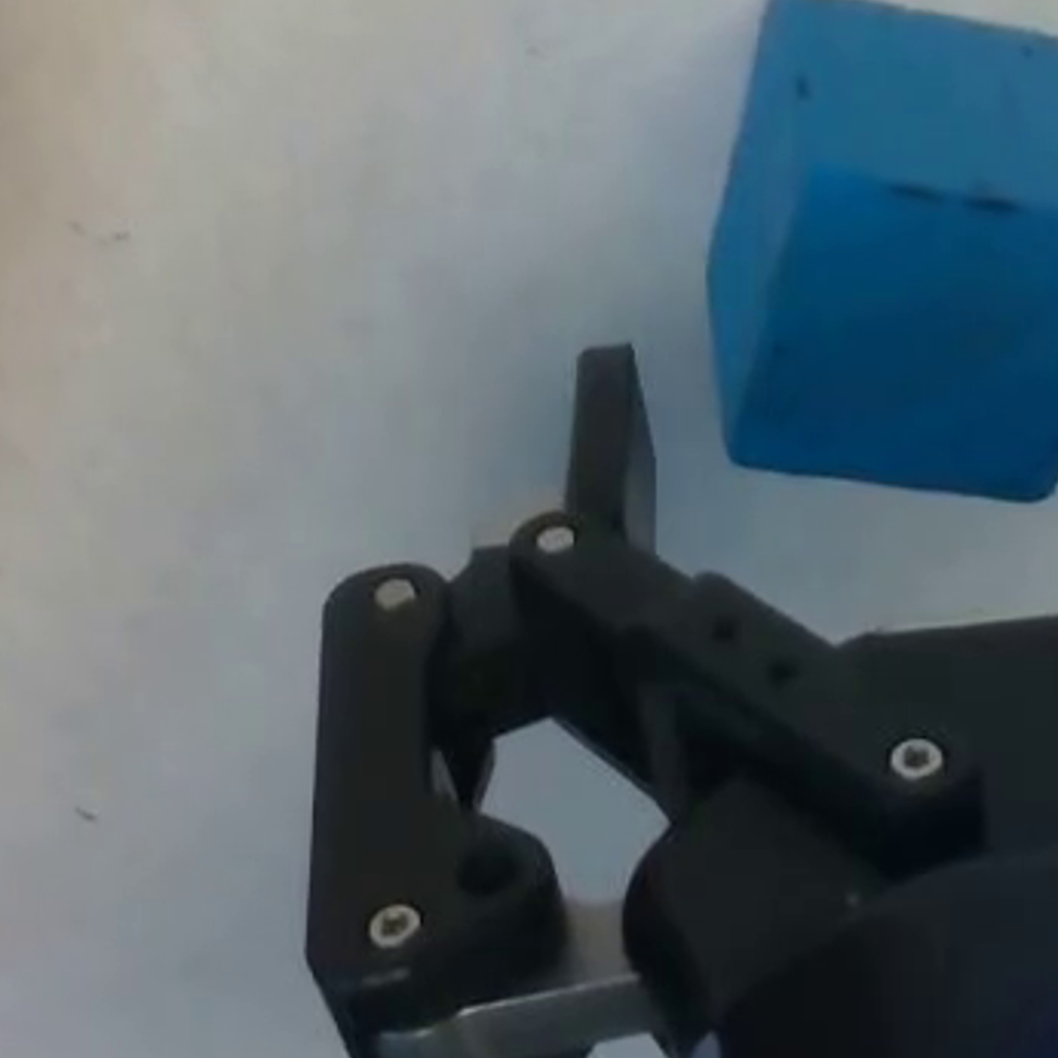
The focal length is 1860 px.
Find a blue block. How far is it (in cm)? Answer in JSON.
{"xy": [939, 234], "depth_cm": 23.9}
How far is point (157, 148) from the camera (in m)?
0.279
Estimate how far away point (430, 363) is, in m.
0.308
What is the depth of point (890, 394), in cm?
25.5
